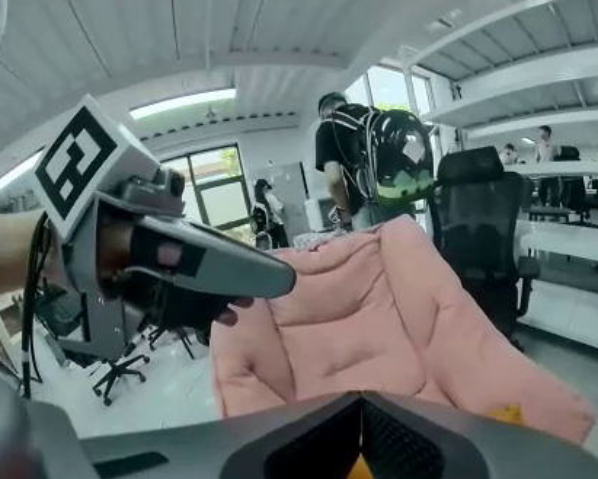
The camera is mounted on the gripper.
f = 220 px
What is the distance between the camera and the point at (216, 197)?
Options: 4.25 meters | 39.76 meters | 8.95 meters | 18.87 meters
4.25 meters
What is the distance between the camera and the point at (357, 207)?
Options: 1.18 meters | 0.58 meters | 0.29 meters
1.18 meters
What is the distance between the camera and the point at (499, 120)?
Options: 1.09 meters | 1.70 meters
1.09 meters
What is the distance between the camera and the point at (368, 201)?
Options: 1.10 meters | 2.07 meters
1.10 meters
What is the distance between the camera and the point at (169, 236)?
Options: 0.03 meters | 0.12 meters | 0.06 meters
0.12 meters
What is the distance between the camera and the point at (349, 184)?
Options: 5.15 meters | 1.16 meters | 2.45 meters
1.16 meters
Q: distance between the point at (368, 201) and the point at (216, 197)?
Options: 3.72 meters | 2.03 meters | 1.11 meters | 6.82 meters
3.72 meters
depth from camera for the point at (200, 195)
Options: 6.75 meters | 4.15 meters
4.15 meters
